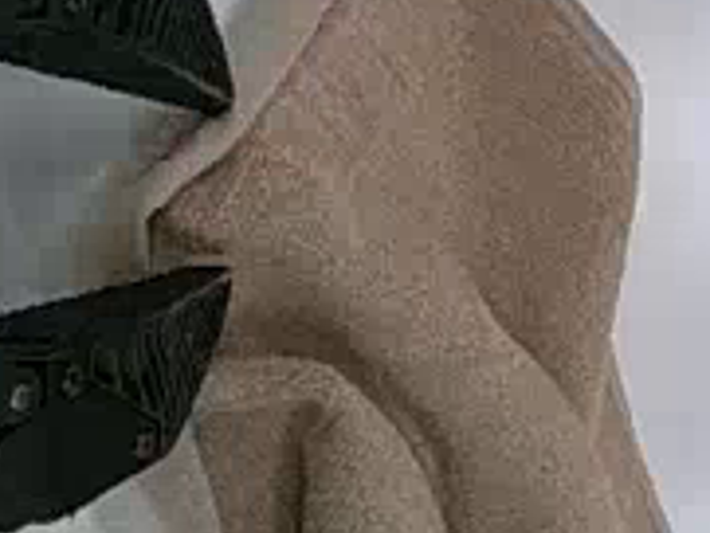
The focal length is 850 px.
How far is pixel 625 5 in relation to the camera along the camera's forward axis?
0.354 meters

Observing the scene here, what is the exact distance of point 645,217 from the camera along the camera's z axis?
386 millimetres

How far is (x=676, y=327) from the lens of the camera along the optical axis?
41.0cm

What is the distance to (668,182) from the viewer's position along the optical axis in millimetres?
395
